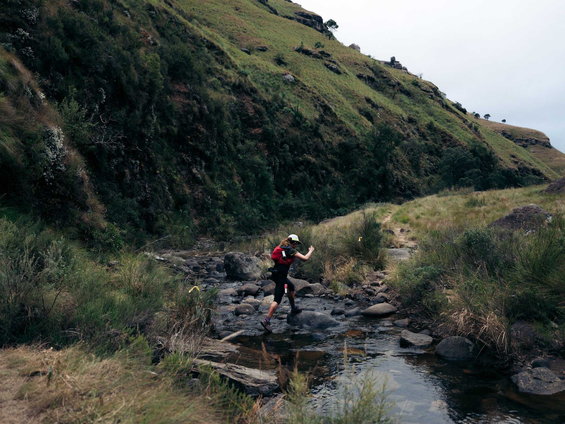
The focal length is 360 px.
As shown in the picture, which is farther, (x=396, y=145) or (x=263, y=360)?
(x=396, y=145)

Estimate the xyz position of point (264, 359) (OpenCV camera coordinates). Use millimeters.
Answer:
(-304, 2419, 5871)

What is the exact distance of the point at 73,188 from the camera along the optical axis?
10.2 meters

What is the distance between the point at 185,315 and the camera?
6427 millimetres

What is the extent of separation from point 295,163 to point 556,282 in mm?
32397

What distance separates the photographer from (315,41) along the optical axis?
72315mm

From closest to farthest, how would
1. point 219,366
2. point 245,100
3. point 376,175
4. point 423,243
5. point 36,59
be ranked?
point 219,366, point 423,243, point 36,59, point 245,100, point 376,175

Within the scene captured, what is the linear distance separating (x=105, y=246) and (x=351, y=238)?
308 inches

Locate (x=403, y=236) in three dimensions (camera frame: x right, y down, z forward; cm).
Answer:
(546, 112, 1640)

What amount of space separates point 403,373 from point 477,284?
2.40 m

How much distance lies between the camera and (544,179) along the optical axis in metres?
75.2

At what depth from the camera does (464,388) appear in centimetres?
499

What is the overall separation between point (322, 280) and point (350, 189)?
30.3 metres

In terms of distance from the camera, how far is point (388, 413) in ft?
13.9

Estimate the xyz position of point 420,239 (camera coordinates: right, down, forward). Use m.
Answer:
(4.94, 1.00, 12.96)

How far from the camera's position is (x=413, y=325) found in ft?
25.1

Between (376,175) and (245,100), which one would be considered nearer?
(245,100)

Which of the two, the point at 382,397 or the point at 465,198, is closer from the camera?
the point at 382,397

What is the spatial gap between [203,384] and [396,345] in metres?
4.24

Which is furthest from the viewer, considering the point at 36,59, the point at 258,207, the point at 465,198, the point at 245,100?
the point at 245,100

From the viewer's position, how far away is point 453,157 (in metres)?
49.8

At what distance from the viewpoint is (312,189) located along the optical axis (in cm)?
3794

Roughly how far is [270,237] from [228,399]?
596 inches
